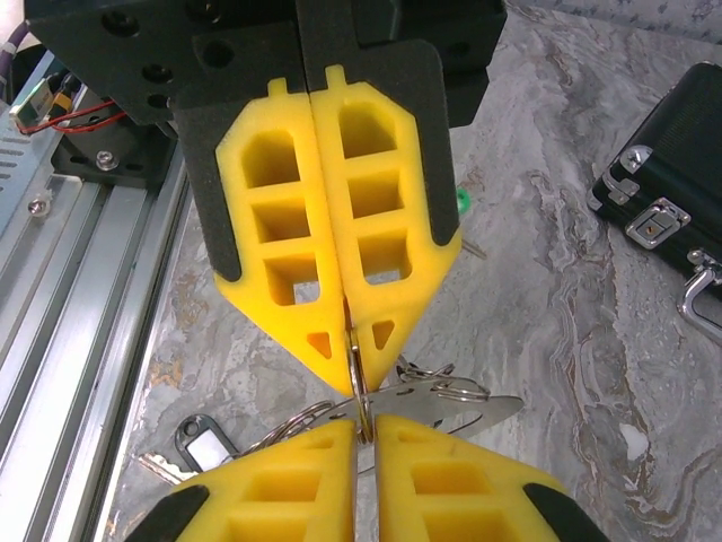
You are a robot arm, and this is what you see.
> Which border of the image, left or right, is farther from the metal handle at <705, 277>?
left
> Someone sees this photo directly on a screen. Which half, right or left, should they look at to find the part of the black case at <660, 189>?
right
